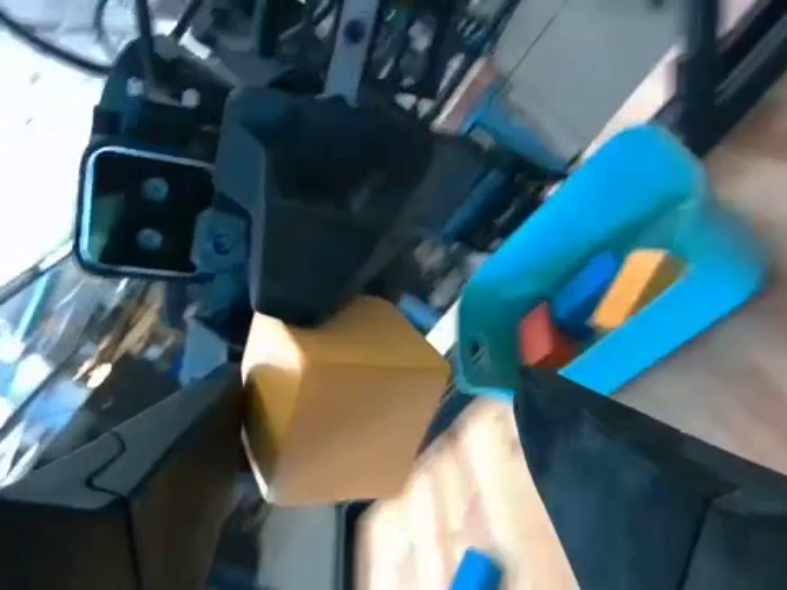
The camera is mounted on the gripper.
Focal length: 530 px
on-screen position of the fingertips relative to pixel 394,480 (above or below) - Above.
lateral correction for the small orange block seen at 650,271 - Right.
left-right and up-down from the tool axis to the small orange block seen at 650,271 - Right 19.5 centimeters / down 4.6 centimeters.
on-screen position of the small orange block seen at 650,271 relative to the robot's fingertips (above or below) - Above.
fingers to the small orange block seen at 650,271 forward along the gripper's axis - 23.9 centimeters.
